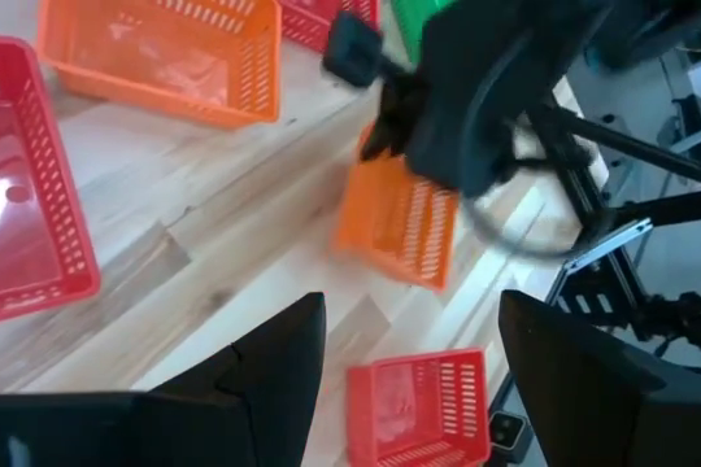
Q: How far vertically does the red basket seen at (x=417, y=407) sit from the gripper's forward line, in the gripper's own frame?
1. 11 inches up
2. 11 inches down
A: 2.
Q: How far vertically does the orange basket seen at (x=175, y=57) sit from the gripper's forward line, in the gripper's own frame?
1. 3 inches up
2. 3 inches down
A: 1.
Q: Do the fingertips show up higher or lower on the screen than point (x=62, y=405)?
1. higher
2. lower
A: 1.
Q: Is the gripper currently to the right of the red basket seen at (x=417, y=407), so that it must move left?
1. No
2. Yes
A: 1.
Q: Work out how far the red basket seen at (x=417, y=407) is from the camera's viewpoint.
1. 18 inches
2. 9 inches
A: 1.
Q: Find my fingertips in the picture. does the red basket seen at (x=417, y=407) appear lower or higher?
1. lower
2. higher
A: 1.
